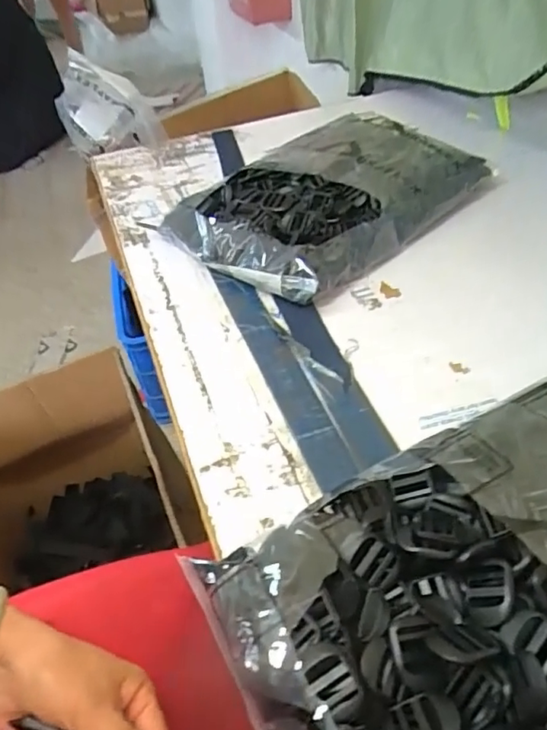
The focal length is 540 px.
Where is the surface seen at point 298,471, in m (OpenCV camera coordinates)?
(0.020, 0.087, 0.444)

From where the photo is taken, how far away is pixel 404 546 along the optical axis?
35.1 centimetres

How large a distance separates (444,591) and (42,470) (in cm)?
91.8

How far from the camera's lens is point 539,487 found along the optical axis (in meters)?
0.360

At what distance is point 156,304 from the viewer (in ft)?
2.031

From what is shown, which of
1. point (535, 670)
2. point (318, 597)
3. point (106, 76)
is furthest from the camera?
point (106, 76)

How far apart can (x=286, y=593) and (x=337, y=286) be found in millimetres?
355

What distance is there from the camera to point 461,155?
2.308 feet

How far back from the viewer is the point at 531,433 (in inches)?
15.40

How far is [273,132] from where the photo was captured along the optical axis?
982 mm

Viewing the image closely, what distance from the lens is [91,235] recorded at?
1880 mm

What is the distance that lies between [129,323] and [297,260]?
0.742 metres

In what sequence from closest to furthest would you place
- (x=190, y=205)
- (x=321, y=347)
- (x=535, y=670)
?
1. (x=535, y=670)
2. (x=321, y=347)
3. (x=190, y=205)

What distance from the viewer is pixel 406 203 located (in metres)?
0.645

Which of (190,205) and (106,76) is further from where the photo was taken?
(106,76)

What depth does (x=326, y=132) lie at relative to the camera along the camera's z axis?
769 millimetres

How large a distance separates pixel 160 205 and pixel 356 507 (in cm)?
55.9

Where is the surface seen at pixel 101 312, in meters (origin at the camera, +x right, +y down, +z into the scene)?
(-0.530, -0.161, 1.678)

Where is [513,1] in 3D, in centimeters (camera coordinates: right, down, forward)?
(32.9, -49.7, 74.5)

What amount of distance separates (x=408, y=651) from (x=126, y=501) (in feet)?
2.724

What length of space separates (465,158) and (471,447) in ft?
1.553

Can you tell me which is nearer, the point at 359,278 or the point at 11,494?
the point at 359,278
